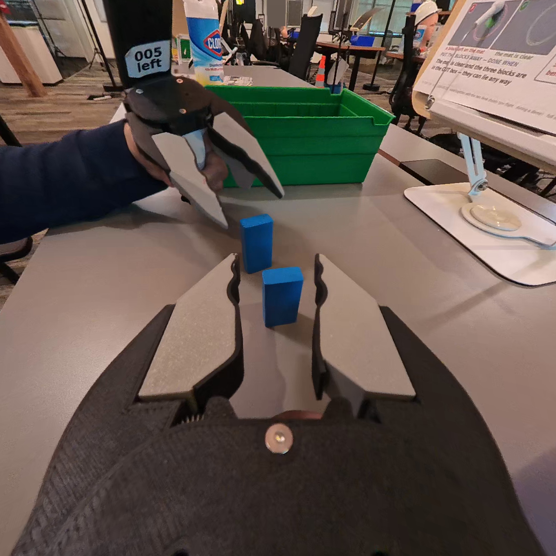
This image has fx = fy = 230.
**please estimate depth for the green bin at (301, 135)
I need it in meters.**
0.332 meters.

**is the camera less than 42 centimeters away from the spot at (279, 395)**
Yes.

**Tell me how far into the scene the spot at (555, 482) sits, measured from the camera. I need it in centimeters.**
14.5 centimeters.

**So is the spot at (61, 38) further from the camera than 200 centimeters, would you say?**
Yes.

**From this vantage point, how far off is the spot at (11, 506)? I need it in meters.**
0.129 meters.

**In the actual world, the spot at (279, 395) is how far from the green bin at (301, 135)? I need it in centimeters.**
33.2 centimeters.

